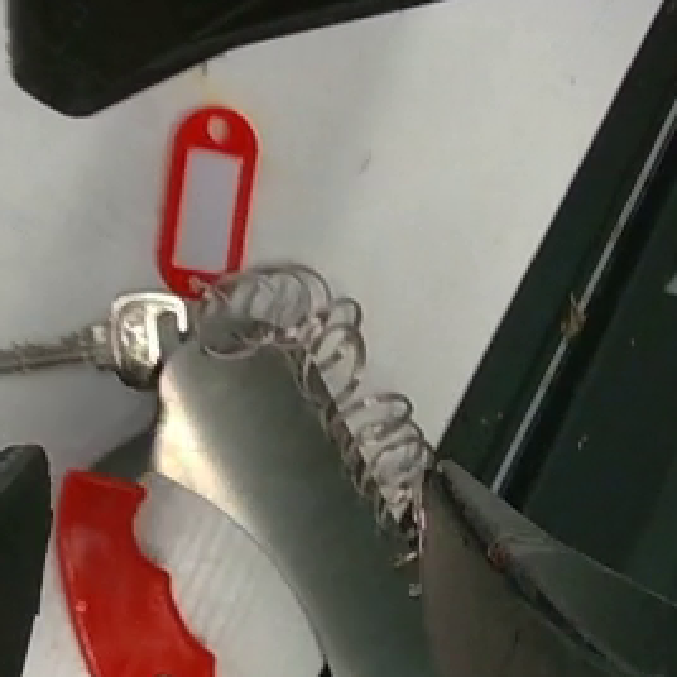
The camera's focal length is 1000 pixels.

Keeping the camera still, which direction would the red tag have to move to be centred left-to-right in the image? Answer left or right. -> Right
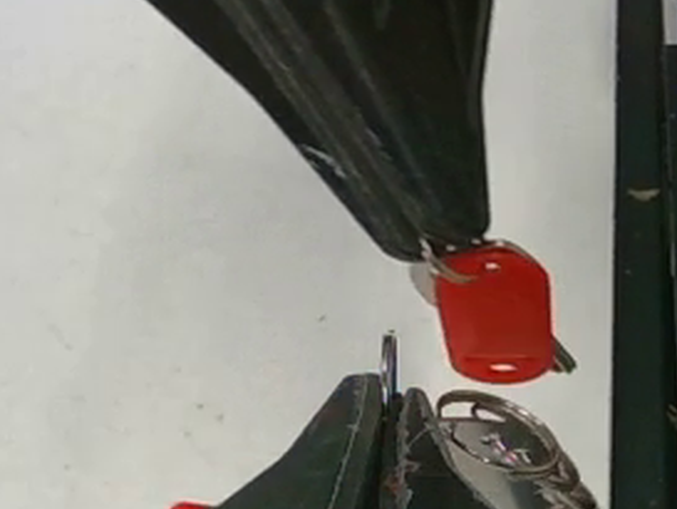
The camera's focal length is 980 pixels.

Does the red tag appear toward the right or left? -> Right
